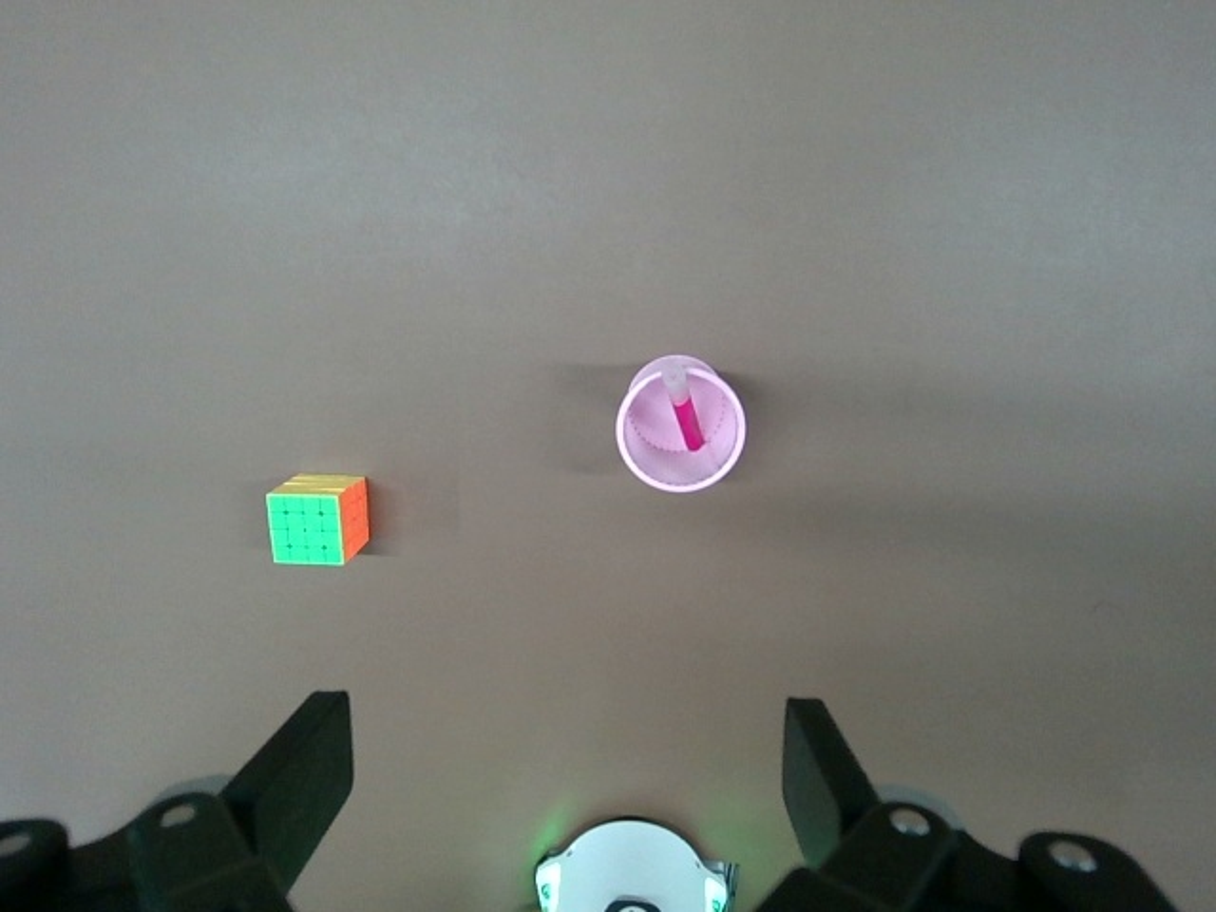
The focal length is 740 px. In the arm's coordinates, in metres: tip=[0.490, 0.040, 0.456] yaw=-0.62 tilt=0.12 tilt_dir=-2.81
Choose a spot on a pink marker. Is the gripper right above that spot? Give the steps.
Pink marker: at (683, 415)
Where the gripper would land: (636, 451)
Offset right in the picture ≈ 0.034 m
Offset up in the picture ≈ 0.026 m
Picture right, in the arm's axes = (cos(yaw), sin(yaw)) = (cos(-0.62), sin(-0.62)) = (0.814, -0.581)
Picture up, in the arm's axes = (-sin(yaw), cos(yaw)) = (0.581, 0.814)
Move = offset right · picture right + offset up · picture up = 0.034 · (0.814, -0.581) + 0.026 · (0.581, 0.814) = (0.043, 0.001) m
New position = tip + move = (0.490, 0.040) + (0.043, 0.001) = (0.533, 0.041) m
Distance to move = √(0.043² + 0.001²) = 0.043 m
Lined up (within 0.02 m)? 0.043 ≥ 0.02, so no
